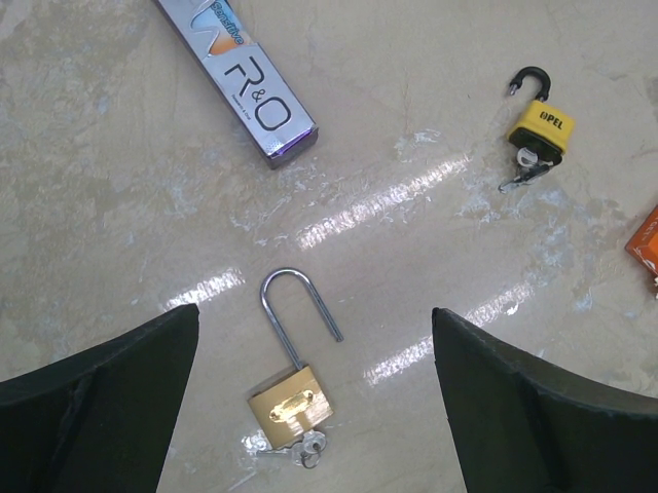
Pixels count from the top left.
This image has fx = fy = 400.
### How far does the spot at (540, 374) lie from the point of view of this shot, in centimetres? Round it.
9cm

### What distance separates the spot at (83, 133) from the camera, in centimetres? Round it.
33cm

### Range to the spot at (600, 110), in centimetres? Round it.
38cm

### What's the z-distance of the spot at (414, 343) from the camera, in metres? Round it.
0.35m

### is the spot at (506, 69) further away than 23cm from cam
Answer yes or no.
yes

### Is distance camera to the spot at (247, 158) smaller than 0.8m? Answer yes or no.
yes

